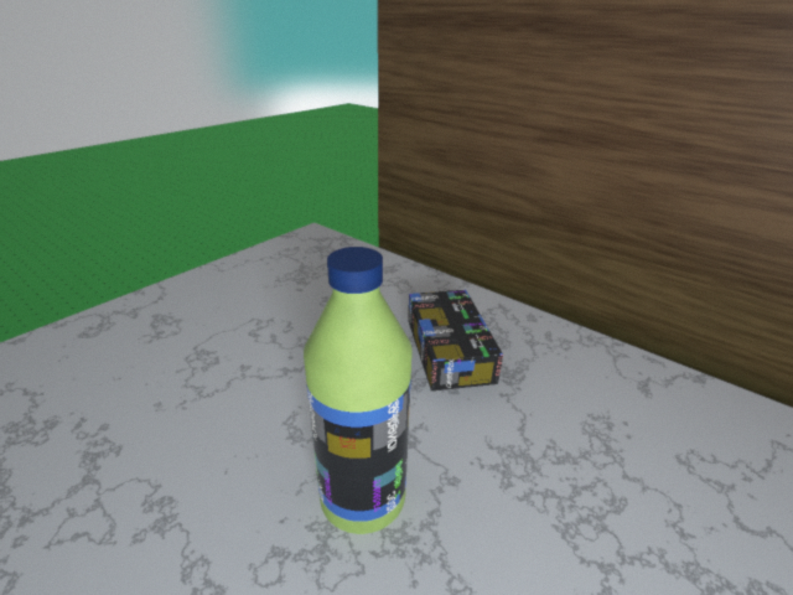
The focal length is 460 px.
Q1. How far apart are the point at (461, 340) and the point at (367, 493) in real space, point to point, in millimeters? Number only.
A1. 194

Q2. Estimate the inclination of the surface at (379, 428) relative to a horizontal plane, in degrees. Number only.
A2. 90

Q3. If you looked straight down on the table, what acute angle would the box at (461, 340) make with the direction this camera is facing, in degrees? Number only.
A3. 10

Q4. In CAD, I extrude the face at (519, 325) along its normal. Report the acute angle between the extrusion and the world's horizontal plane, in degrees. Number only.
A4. 90

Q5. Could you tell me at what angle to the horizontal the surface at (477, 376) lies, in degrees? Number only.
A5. 90

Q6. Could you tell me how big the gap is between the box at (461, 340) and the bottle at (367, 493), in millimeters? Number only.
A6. 93

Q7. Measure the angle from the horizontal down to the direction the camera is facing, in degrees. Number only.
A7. 32

